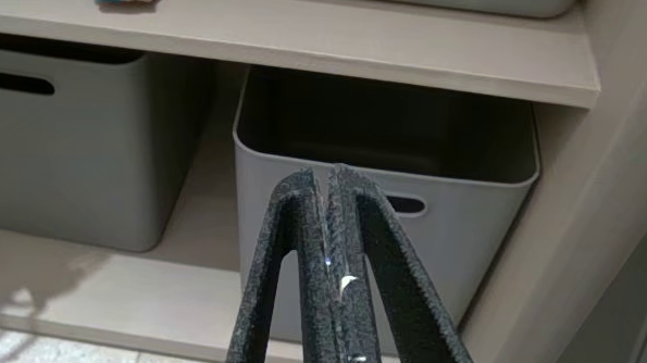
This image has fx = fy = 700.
Prompt: please estimate depth for the surface at column 173, row 205
Measure in centimetres.
Response: 89.2

Prompt: please estimate depth for the surface at column 533, row 241
Measure in centimetres.
Response: 60.5

Prompt: please estimate depth for the surface at column 622, row 157
Measure in centimetres.
Response: 48.4

Prompt: please estimate depth for the surface at column 455, row 253
Measure in centimetres.
Response: 66.0

Prompt: please estimate depth for the surface at column 226, row 55
Measure in centimetres.
Response: 51.1

